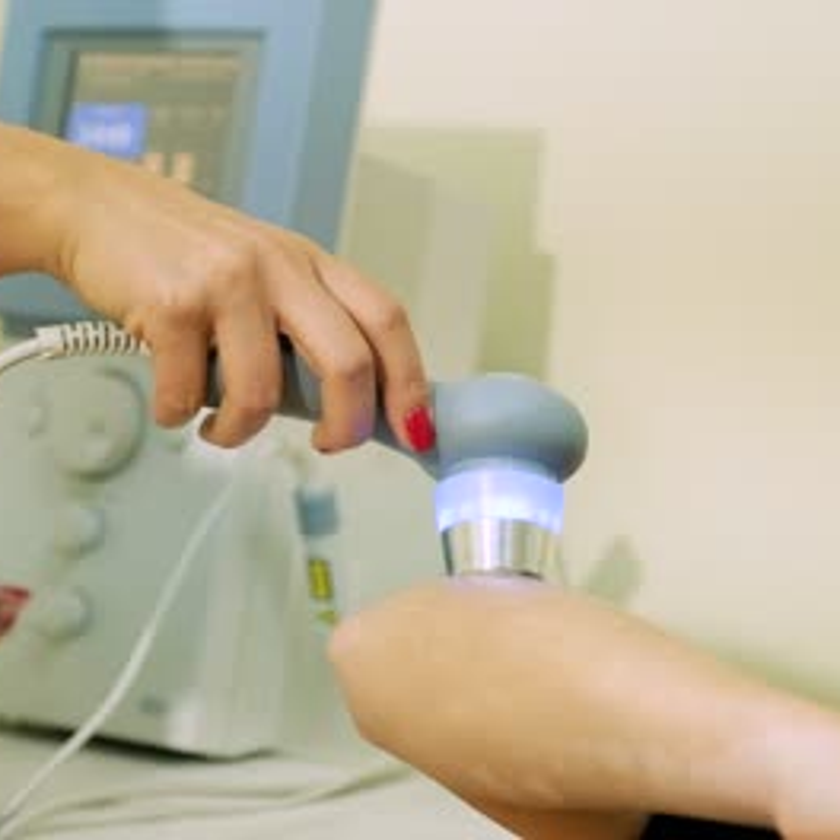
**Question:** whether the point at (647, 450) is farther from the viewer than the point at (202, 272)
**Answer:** yes

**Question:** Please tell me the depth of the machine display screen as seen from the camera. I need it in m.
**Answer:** Looks like 1.67 meters.

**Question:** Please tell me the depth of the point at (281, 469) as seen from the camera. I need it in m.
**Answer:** 1.71 meters.

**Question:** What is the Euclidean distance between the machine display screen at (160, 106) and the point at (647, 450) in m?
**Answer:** It's about 0.40 meters.

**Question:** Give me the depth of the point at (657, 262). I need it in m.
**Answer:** It's about 1.79 meters away.

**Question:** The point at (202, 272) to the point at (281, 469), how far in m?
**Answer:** Just about 0.58 meters.

